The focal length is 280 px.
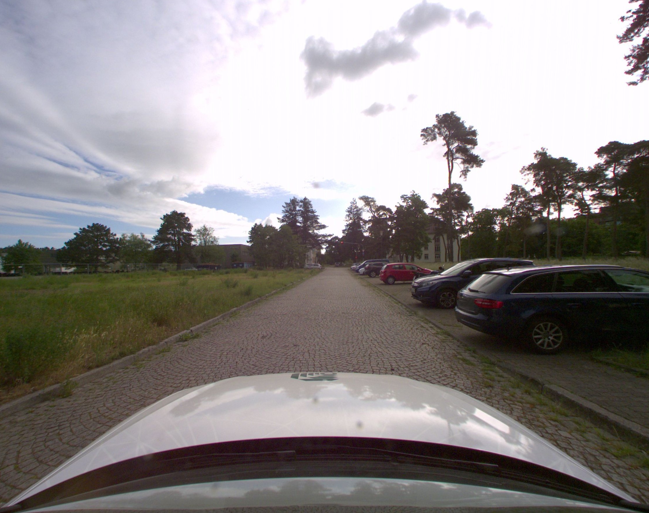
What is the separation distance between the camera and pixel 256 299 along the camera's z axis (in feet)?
41.0

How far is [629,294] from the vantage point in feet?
15.8

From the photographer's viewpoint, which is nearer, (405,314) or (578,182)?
(405,314)

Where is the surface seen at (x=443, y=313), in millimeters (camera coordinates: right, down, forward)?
(3508, 1676, 8569)

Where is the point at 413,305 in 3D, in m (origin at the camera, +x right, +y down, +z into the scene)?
(3.10, 1.72, 10.12)

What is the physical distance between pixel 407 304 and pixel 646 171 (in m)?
55.8

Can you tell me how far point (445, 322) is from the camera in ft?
23.9

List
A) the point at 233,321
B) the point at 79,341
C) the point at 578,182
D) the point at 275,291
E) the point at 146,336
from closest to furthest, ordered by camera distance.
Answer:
the point at 79,341
the point at 146,336
the point at 233,321
the point at 275,291
the point at 578,182

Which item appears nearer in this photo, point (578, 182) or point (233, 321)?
point (233, 321)

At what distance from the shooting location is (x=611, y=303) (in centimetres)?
479

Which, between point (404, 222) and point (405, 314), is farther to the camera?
point (404, 222)

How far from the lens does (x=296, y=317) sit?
786 cm

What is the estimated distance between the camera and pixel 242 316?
339 inches

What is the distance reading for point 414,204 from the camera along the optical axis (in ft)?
235

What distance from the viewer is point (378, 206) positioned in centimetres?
6373

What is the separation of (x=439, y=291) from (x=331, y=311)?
3.72 metres

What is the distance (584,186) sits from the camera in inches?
2062

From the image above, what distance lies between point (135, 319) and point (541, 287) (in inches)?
320

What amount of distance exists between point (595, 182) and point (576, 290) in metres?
64.7

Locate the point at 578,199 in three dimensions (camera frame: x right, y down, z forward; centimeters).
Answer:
(4570, -1008, 5392)

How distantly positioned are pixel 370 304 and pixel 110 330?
25.2ft

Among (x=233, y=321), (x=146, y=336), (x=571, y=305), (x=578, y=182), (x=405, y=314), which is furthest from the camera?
(x=578, y=182)

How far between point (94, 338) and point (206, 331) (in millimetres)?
2348
